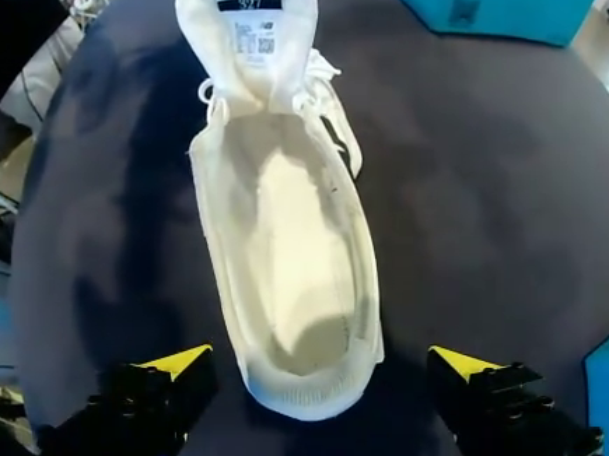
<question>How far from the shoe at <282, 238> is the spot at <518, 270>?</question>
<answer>about 19.4 cm</answer>
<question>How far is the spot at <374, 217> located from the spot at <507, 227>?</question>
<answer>about 11.8 cm</answer>
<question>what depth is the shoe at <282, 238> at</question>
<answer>about 21.3 cm</answer>
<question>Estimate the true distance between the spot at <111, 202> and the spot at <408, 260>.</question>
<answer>about 29.0 cm</answer>
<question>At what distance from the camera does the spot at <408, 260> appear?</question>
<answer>about 20.9 cm</answer>
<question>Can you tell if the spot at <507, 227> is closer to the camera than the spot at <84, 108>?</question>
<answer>yes</answer>
